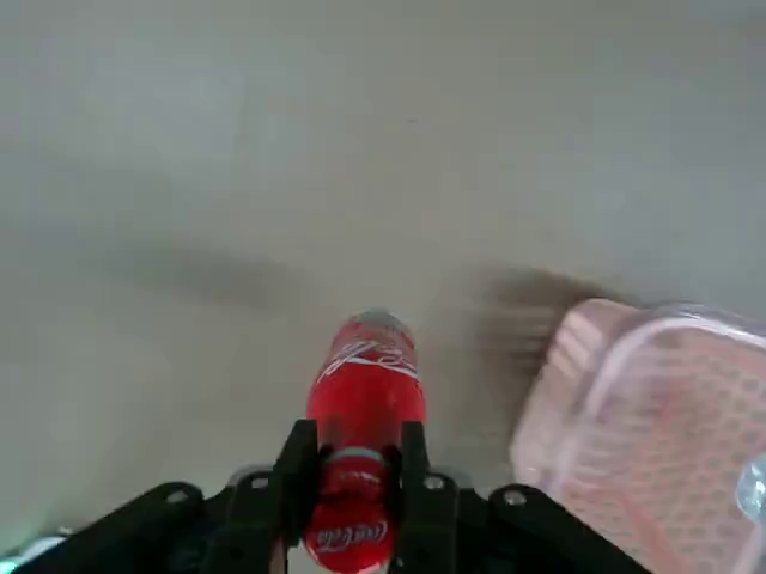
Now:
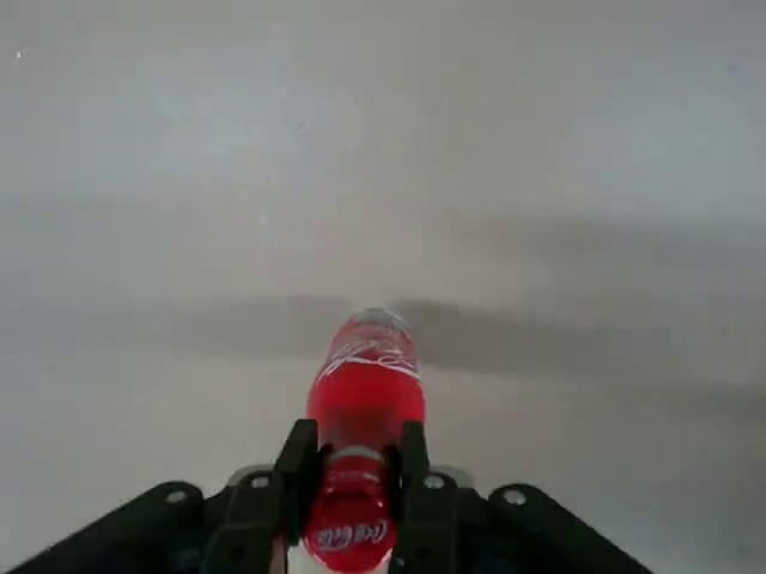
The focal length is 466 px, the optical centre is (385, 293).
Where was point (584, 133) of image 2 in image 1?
[326, 140]
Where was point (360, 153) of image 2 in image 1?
[182, 126]
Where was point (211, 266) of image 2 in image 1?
[74, 182]
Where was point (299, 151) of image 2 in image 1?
[143, 116]
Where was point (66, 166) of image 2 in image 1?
out of view
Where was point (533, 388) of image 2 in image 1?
[281, 306]
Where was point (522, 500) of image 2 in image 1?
on the gripper
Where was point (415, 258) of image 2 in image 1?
[211, 203]
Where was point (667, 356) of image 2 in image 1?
[370, 300]
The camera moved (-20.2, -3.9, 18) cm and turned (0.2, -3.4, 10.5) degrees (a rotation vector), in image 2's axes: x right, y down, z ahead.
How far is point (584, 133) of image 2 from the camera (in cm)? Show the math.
Same point in image 1: (326, 140)
Lens distortion: small
Without the rotation = (326, 140) rotated by (-0.2, 3.4, -10.5) degrees = (327, 154)
Disparity in x = 327 - 584 = -257 px
Pixels from centre = 327 - 385 = -58 px
Depth = (focal length · move right - pixels from centre · move ahead) / disparity = (466 · (-20.2) - (-58) · 18) / (-257) = (-9413.2 - (-1044)) / (-257) = -8369.2 / (-257) = 32.6 cm
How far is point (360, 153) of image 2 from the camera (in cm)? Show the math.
Same point in image 1: (182, 126)
Lens distortion: small
Without the rotation = (182, 126) rotated by (-0.2, 3.4, -10.5) degrees = (188, 168)
Disparity in x = 188 - 360 = -172 px
Pixels from centre = 188 - 385 = -197 px
Depth = (focal length · move right - pixels from centre · move ahead) / disparity = (466 · (-20.2) - (-197) · 18) / (-172) = (-9413.2 - (-3546)) / (-172) = -5867.2 / (-172) = 34.1 cm
